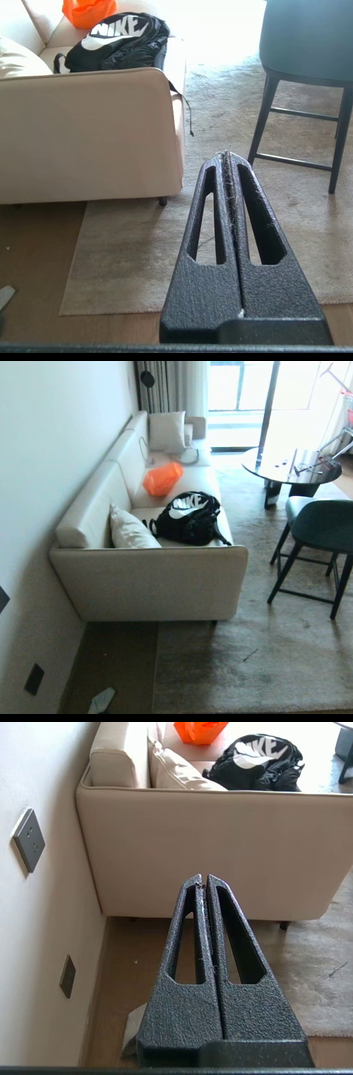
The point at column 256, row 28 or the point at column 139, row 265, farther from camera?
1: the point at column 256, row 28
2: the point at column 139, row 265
1
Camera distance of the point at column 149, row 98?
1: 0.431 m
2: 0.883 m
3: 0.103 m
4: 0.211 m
2
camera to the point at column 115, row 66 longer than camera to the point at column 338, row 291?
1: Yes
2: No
1
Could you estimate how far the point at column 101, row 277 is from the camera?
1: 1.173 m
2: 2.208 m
1
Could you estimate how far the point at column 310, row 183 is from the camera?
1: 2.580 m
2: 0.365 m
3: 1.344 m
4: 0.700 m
3
